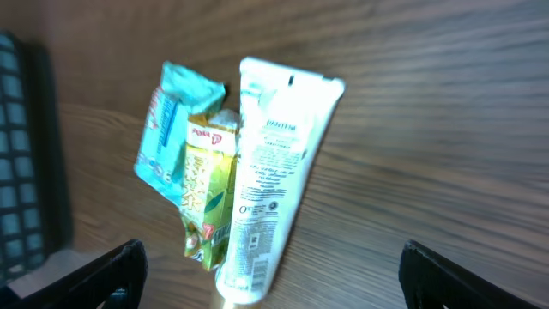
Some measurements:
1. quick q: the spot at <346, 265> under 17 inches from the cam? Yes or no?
yes
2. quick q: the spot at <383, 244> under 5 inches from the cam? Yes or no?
no
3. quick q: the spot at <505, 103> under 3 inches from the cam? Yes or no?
no
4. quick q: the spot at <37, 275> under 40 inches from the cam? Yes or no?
yes
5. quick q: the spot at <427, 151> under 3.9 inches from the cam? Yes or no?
no
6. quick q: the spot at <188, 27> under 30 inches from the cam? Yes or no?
yes
